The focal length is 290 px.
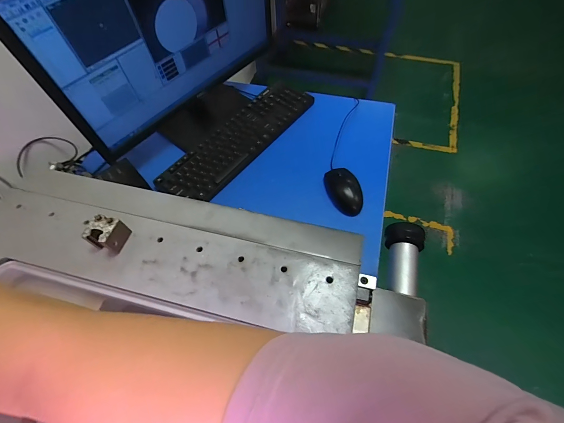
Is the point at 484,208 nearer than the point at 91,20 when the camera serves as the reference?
No

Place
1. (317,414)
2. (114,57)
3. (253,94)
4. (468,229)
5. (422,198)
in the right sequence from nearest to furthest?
(317,414)
(114,57)
(253,94)
(468,229)
(422,198)

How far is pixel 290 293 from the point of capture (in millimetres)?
304

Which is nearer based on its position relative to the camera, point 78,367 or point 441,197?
point 78,367

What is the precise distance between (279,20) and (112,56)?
138.2 centimetres

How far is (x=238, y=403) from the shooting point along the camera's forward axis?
0.434 ft

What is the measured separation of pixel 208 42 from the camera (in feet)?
1.95

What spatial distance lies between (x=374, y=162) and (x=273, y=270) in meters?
0.43

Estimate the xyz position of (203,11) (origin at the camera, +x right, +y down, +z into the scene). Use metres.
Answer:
(-0.148, -0.377, 0.542)

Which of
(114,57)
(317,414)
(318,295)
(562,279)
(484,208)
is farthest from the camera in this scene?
(484,208)

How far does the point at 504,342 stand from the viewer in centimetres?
112.0

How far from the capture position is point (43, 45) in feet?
1.31

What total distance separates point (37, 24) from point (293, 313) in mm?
494

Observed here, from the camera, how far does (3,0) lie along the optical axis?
1.140ft

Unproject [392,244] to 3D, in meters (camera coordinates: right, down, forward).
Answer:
(0.150, 0.045, 0.392)

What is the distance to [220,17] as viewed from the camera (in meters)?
0.58

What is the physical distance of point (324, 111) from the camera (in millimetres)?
742

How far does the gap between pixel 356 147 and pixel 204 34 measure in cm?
40.3

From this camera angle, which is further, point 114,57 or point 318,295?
point 114,57

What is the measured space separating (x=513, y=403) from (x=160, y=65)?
64.5cm

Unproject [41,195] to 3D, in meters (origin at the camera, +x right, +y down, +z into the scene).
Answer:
(-0.313, -0.020, 0.374)

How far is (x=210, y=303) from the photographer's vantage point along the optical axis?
297 mm

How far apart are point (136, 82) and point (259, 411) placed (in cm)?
57.8
